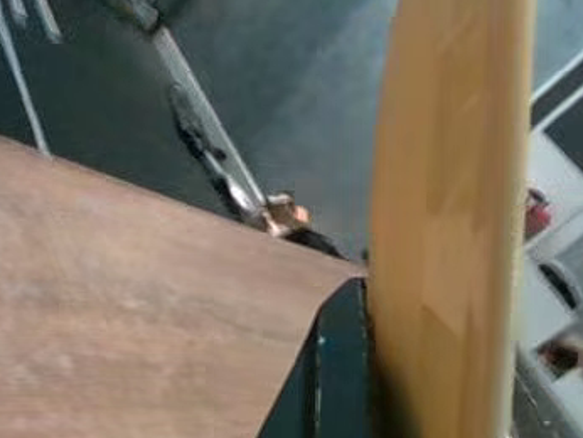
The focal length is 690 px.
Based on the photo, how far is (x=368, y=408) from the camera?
74mm

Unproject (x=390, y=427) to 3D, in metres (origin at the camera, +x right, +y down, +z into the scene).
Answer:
(0.011, 0.024, 0.078)

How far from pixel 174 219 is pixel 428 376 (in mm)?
468

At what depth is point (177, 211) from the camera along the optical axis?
21.16 inches

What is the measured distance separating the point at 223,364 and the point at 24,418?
0.529 feet

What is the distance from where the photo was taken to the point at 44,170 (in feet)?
1.424

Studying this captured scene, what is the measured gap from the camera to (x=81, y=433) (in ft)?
1.006

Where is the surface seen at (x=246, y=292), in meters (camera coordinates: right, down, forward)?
(-0.033, 0.056, 0.530)

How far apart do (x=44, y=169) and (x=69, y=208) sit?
0.103 feet

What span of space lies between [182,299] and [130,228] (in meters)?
0.060

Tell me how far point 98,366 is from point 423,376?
0.305 meters

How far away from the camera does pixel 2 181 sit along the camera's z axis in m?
0.394

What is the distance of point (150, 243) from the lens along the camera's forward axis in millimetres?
472

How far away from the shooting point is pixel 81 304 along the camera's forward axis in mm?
373

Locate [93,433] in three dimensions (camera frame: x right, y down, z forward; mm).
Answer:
(-88, 96, 312)

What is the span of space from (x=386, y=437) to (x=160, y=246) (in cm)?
41.3

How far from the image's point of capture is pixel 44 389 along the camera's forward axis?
1.016 ft

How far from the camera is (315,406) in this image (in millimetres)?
75
